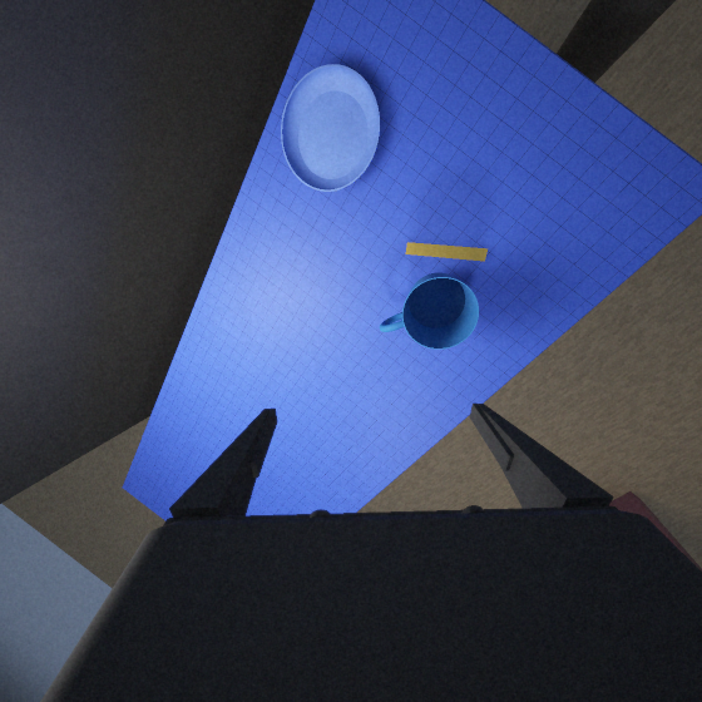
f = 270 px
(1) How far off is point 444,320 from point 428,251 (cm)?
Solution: 10.6 cm
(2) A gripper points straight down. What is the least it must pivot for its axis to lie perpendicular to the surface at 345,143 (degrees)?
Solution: 0°
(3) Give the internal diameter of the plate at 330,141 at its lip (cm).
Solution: 13.6 cm
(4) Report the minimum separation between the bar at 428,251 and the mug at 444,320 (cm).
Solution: 2.1 cm
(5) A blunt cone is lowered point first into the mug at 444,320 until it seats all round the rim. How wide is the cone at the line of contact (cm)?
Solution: 8.5 cm
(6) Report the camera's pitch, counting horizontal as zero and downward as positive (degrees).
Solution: 66°
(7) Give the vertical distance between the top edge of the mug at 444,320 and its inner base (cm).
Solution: 9.8 cm
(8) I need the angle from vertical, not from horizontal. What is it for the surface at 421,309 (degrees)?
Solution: 90°
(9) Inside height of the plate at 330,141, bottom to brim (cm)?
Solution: 1.7 cm
